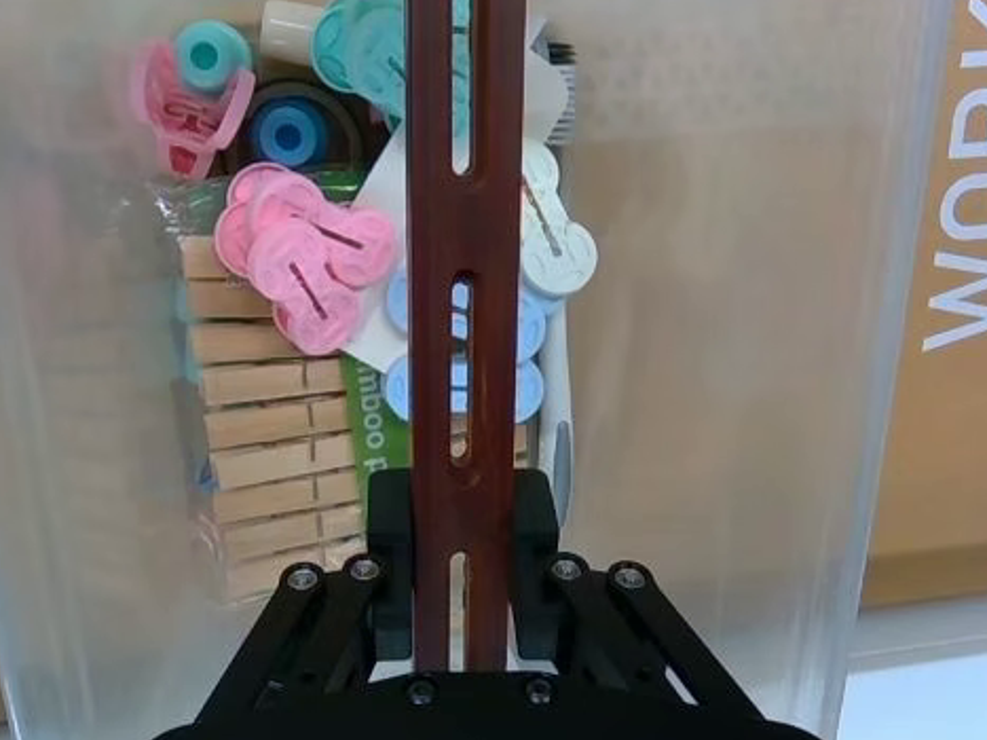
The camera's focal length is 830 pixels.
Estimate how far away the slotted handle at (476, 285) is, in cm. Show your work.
True span ~ 2.1 cm
Opposite edges: (408, 285), (518, 285)
Span in pixels = 518 - 408 = 110 px
Distance = focal length * true span / span in pixels = 830 * 2.1 / 110 = 15.8 cm
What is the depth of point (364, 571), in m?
0.156
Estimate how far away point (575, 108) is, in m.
0.304
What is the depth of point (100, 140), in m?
0.285
